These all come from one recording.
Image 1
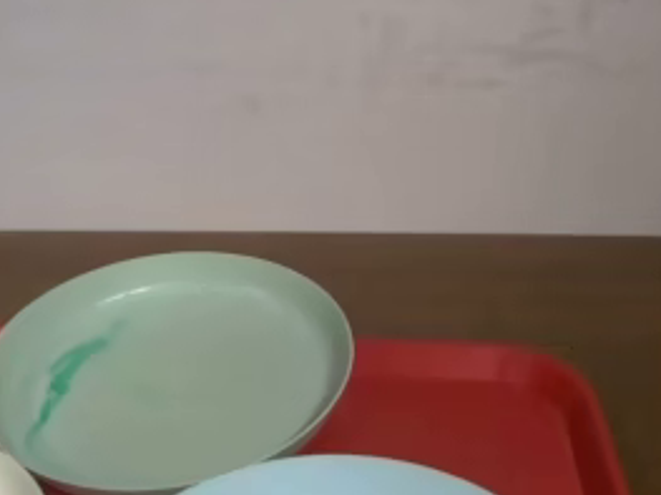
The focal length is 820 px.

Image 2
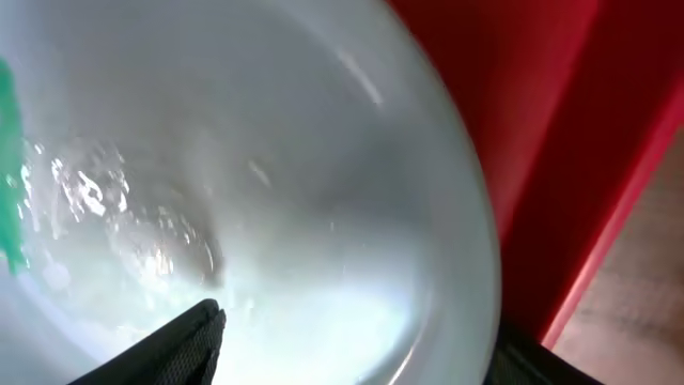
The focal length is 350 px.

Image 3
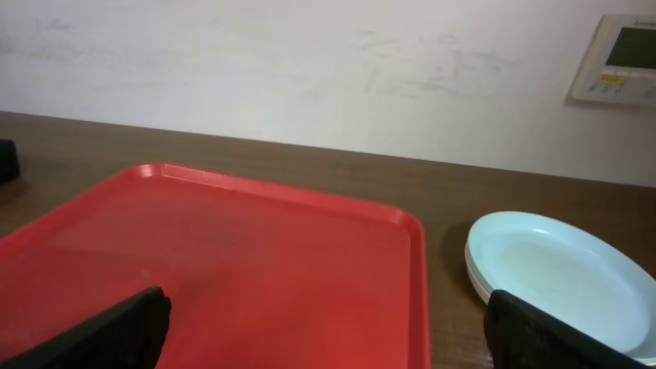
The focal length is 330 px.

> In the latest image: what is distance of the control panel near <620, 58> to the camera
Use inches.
about 19.4 in
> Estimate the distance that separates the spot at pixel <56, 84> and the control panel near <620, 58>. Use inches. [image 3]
about 37.7 in
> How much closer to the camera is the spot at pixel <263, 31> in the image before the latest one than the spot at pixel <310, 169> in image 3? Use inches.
18.2 in
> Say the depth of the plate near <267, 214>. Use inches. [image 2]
about 4.0 in
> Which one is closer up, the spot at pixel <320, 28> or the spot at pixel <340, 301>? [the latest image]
the spot at pixel <340, 301>
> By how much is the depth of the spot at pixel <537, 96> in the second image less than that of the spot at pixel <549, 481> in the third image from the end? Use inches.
11.2 in
